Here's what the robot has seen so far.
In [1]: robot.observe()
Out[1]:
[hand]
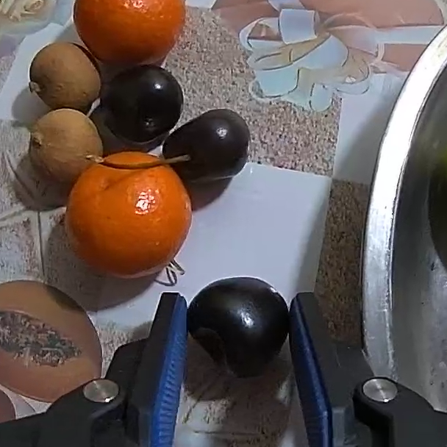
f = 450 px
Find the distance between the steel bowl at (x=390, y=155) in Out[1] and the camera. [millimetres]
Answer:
117 mm
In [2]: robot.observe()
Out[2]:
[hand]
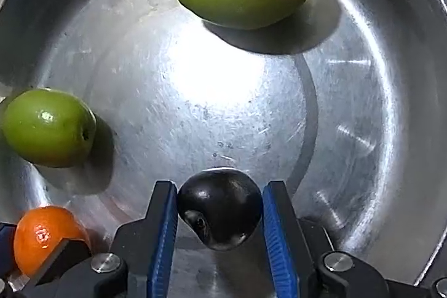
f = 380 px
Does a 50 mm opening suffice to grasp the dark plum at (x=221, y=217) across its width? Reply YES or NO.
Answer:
YES
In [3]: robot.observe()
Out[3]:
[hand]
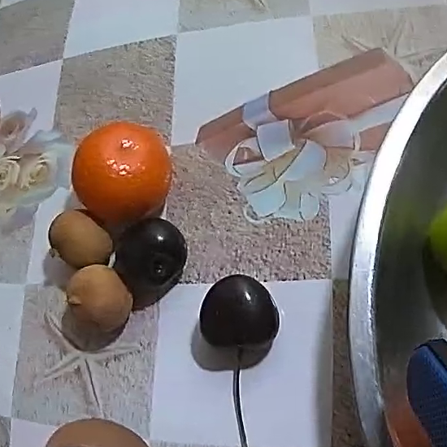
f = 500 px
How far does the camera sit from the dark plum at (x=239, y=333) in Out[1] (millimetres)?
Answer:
115 mm
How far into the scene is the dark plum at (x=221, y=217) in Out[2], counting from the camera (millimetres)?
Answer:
116 mm
